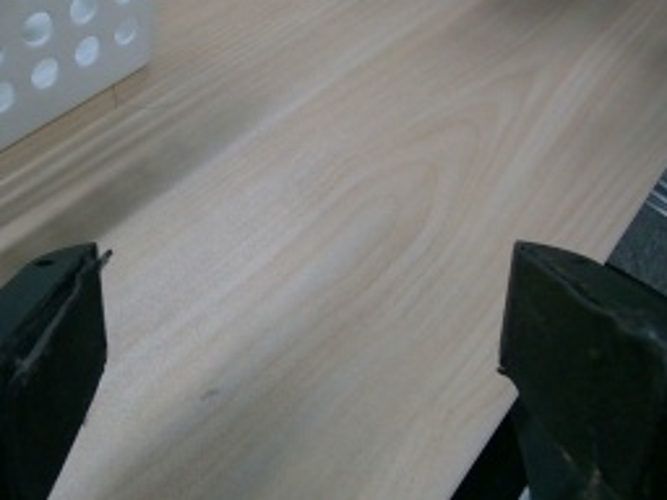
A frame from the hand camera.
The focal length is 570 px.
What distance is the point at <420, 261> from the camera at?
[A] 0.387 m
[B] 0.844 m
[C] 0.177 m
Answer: [C] 0.177 m
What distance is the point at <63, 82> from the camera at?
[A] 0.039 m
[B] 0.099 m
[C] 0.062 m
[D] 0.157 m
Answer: [D] 0.157 m
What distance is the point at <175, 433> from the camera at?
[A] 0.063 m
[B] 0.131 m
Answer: [B] 0.131 m
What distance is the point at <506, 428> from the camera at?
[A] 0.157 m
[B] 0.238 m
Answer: [A] 0.157 m
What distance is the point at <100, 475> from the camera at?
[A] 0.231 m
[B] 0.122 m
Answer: [B] 0.122 m
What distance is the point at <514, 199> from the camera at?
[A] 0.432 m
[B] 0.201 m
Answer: [B] 0.201 m
